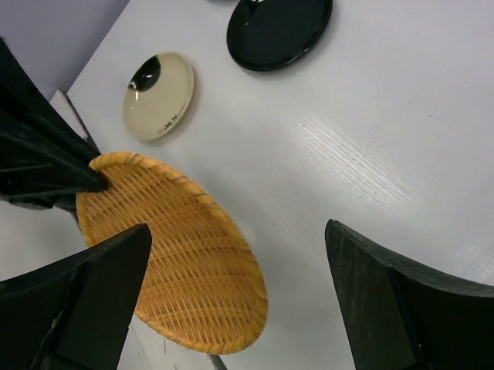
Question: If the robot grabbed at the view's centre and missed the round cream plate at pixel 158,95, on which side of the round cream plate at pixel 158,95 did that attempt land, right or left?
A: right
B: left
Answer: A

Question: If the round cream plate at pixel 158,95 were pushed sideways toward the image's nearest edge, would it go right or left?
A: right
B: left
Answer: B

